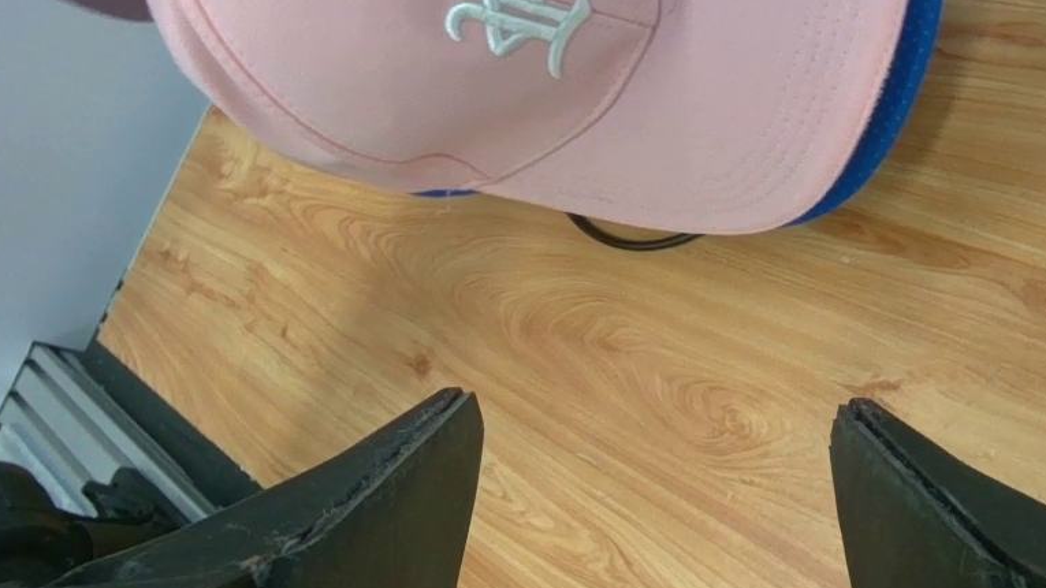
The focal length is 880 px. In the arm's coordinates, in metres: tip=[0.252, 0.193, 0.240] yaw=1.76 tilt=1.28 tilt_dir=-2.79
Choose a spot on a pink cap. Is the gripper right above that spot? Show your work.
Pink cap: at (486, 26)
Going straight down, the gripper lands at: (947, 535)
Offset right in the image ~ -0.073 m
Offset up in the image ~ 0.131 m
Image right, in the arm's axes = (cos(yaw), sin(yaw)) = (cos(1.76), sin(1.76)) = (-0.188, 0.982)
Image up, in the arm's axes = (-sin(yaw), cos(yaw)) = (-0.982, -0.188)
Move = offset right * image right + offset up * image up = -0.073 * (-0.188, 0.982) + 0.131 * (-0.982, -0.188) = (-0.115, -0.096) m
New position = tip + move = (0.252, 0.193) + (-0.115, -0.096) = (0.137, 0.097) m
Length of the move = sqrt((-0.115)**2 + (-0.096)**2) = 0.150 m
Lined up (within 0.02 m)? 0.150 >= 0.02, so no
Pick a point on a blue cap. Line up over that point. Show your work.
Blue cap: at (914, 26)
Going straight down, the gripper lands at: (947, 535)
Offset right in the image ~ 0.031 m, after correcting for the viewing angle (in raw pixels, the point is left of the landing spot)
Offset up in the image ~ 0.154 m
Image right, in the arm's axes = (cos(yaw), sin(yaw)) = (cos(1.76), sin(1.76)) = (-0.188, 0.982)
Image up, in the arm's axes = (-sin(yaw), cos(yaw)) = (-0.982, -0.188)
Move = offset right * image right + offset up * image up = 0.031 * (-0.188, 0.982) + 0.154 * (-0.982, -0.188) = (-0.157, 0.001) m
New position = tip + move = (0.252, 0.193) + (-0.157, 0.001) = (0.095, 0.194) m
Length of the move = sqrt((-0.157)**2 + 0.001**2) = 0.157 m
Lined up already (within 0.02 m)? 0.157 >= 0.02, so no
